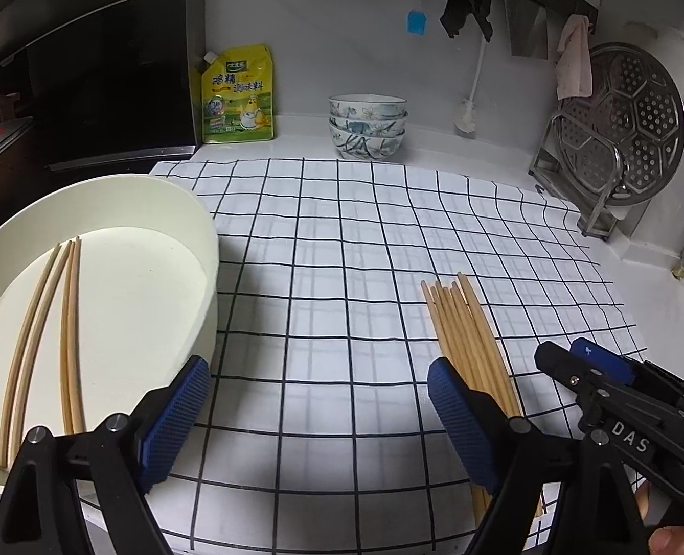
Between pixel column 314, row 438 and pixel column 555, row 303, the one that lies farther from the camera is pixel column 555, row 303.
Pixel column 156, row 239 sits 252 millimetres from the camera.
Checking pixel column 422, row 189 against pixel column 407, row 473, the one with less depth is pixel column 407, row 473.
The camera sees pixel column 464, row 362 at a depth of 227 millimetres.
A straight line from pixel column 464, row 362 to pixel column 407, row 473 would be 99 millimetres long.
